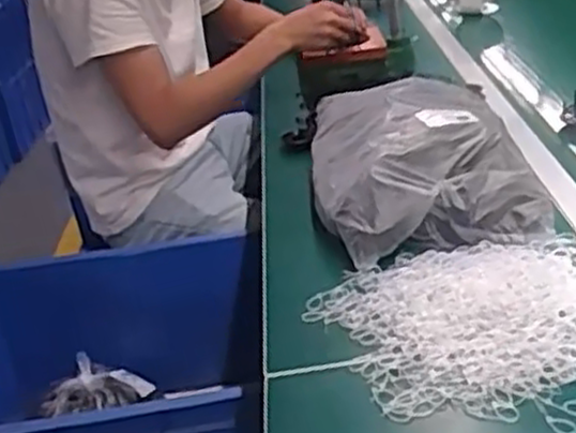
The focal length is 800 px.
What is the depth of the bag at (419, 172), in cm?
99.0
